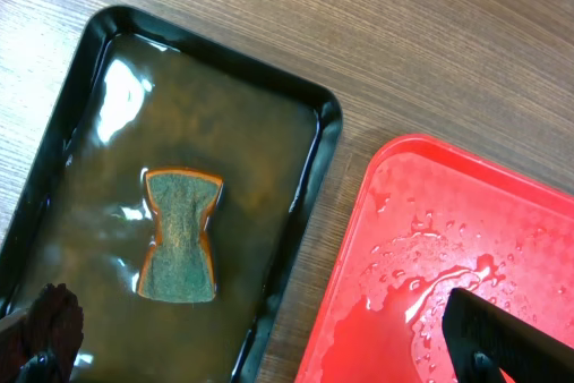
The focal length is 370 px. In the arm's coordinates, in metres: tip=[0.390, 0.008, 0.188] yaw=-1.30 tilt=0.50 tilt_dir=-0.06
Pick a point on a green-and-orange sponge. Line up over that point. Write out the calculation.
Green-and-orange sponge: at (180, 236)
Spot straight below the gripper: (215, 227)
Offset right in the image ~ -0.026 m
Offset up in the image ~ -0.003 m
Image right, in the arm's axes = (cos(yaw), sin(yaw)) = (cos(-1.30), sin(-1.30)) = (0.267, -0.964)
Image up, in the arm's axes = (-sin(yaw), cos(yaw)) = (0.964, 0.267)
Move = offset right * image right + offset up * image up = -0.026 * (0.267, -0.964) + (-0.003) * (0.964, 0.267) = (-0.010, 0.024) m
New position = tip + move = (0.390, 0.008) + (-0.010, 0.024) = (0.380, 0.032) m
Length of the move = sqrt((-0.010)**2 + 0.024**2) = 0.026 m
Already lined up (within 0.02 m)? 0.026 >= 0.02, so no
